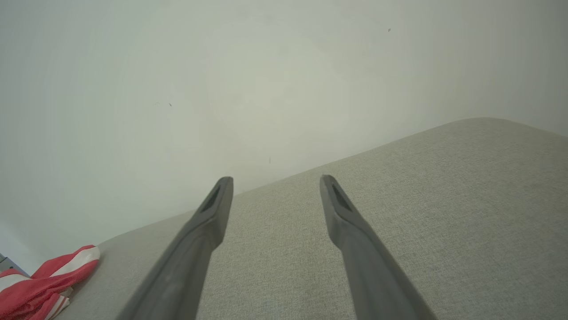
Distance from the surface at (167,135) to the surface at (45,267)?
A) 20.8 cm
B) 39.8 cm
B

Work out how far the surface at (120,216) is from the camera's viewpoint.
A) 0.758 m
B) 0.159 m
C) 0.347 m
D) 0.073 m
A

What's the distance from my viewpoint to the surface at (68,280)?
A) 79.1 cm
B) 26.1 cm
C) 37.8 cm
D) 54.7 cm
C

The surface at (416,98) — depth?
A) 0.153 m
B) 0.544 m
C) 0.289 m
B

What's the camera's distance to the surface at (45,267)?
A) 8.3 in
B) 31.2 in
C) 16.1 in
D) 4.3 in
C

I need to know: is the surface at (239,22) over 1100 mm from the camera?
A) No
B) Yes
A

